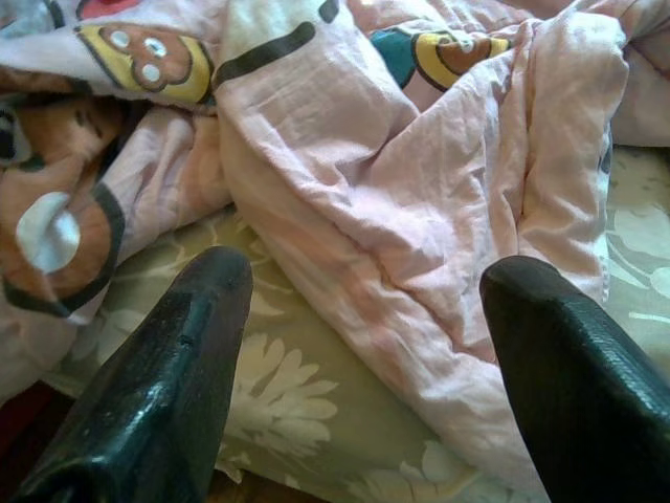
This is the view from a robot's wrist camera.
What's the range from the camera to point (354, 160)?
235 millimetres

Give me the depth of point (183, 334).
63 millimetres

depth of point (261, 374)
242 millimetres

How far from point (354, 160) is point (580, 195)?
125 millimetres

